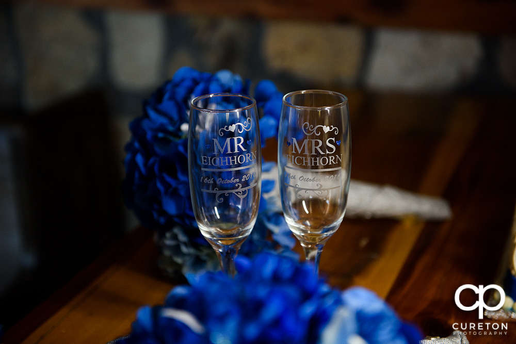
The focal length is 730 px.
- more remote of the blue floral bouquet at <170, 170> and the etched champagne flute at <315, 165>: The blue floral bouquet
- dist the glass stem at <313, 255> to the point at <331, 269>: 123 millimeters
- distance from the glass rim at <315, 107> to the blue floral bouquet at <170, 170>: 165 millimeters
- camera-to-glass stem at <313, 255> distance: 603 millimeters
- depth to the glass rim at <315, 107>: 566 millimeters
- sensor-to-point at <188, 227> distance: 673 millimeters
